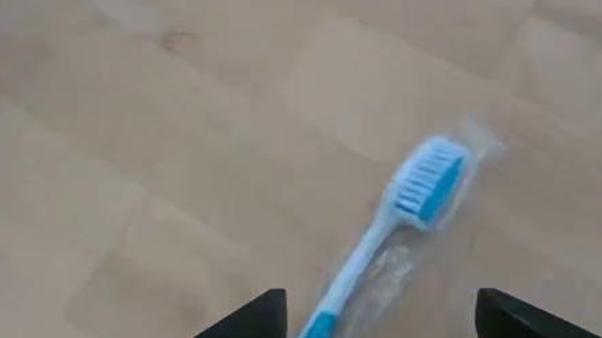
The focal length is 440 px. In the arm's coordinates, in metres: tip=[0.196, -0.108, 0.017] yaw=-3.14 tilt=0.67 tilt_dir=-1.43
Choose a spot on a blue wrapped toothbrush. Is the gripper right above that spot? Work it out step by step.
Blue wrapped toothbrush: at (371, 261)
Spot straight below the gripper: (382, 315)
Gap right in the image ≈ -0.003 m
Gap up in the image ≈ 0.016 m
Image right, in the arm's axes = (cos(yaw), sin(yaw)) = (cos(-3.14), sin(-3.14)) = (-1.000, -0.002)
Image up, in the arm's axes = (-sin(yaw), cos(yaw)) = (0.002, -1.000)
Move = gap right * image right + gap up * image up = -0.003 * (-1.000, -0.002) + 0.016 * (0.002, -1.000) = (0.003, -0.016) m
Target = tip + move = (0.196, -0.108) + (0.003, -0.016) = (0.199, -0.124) m
Distance to move = sqrt(0.003^2 + (-0.016)^2) = 0.016 m
Lined up (within 0.02 m)? 0.016 < 0.02, so yes
